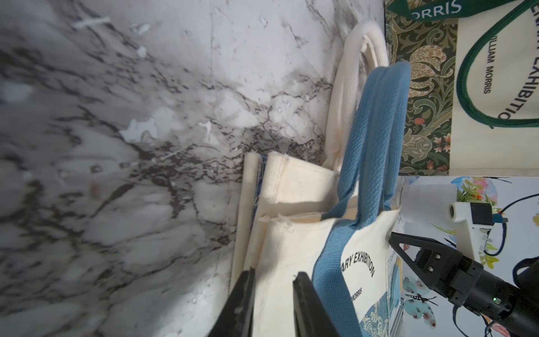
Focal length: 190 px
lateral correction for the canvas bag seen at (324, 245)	3.8 centimeters to the right
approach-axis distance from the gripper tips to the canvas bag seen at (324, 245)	3.8 centimeters
